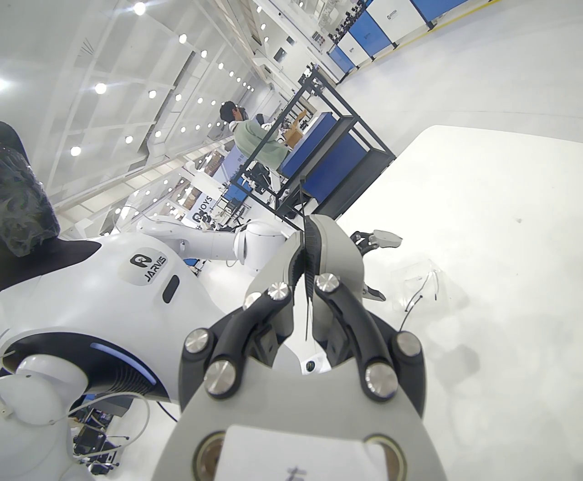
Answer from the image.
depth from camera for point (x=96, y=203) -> 4023 mm.
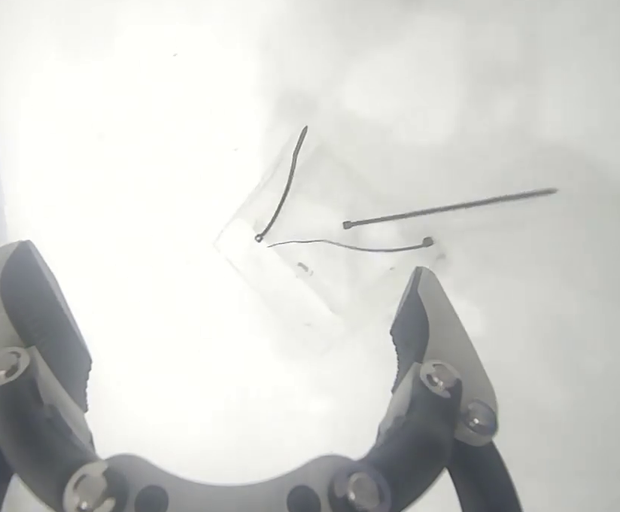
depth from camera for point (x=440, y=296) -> 121 mm.
